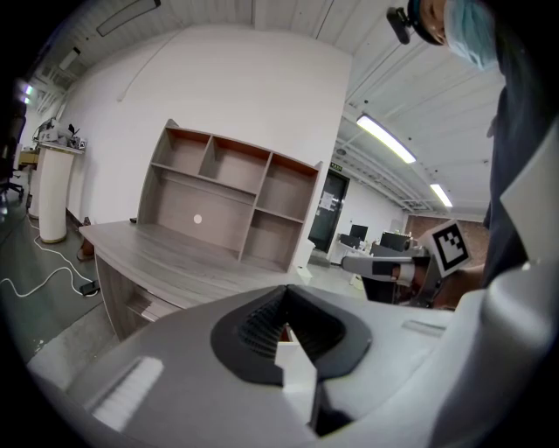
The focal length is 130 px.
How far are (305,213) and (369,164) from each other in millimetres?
2864

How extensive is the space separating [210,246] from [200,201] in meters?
0.258

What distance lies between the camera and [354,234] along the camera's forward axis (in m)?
2.952

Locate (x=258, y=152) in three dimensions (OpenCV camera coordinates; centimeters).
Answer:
(-12.2, -35.4, 62.4)

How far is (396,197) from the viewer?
3.357 metres

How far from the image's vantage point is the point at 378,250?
2.036 metres

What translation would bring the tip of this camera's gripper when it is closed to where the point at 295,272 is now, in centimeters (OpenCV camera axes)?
(6.6, 22.2, 56.9)

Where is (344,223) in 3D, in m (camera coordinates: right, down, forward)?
(1.770, 0.056, 3.499)

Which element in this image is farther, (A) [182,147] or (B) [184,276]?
(A) [182,147]

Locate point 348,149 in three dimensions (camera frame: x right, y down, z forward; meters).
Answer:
(1.368, -1.499, 2.349)

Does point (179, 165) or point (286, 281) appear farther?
point (179, 165)

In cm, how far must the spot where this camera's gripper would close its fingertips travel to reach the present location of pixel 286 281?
49.6

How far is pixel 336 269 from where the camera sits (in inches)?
129.40

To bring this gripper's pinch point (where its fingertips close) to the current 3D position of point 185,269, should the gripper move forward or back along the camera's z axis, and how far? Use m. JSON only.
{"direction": "forward", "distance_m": 0.268}

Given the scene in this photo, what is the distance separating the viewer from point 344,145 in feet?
7.432

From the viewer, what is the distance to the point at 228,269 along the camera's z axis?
0.499m

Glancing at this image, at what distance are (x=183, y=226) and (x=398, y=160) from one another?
3463 millimetres

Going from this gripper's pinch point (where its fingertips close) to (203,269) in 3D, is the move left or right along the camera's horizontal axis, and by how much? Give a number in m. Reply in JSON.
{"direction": "left", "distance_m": 0.296}

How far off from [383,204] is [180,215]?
15.751 ft

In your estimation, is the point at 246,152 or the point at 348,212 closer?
the point at 246,152

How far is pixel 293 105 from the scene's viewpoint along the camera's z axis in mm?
695

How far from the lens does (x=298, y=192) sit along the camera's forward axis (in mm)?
747

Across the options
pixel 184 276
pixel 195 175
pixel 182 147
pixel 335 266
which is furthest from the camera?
pixel 335 266

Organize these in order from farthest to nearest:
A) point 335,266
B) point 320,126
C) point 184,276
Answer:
point 335,266 > point 320,126 > point 184,276

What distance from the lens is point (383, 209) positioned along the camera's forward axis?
3.559 metres

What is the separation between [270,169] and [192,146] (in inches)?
19.37

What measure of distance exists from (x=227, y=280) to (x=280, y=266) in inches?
13.61
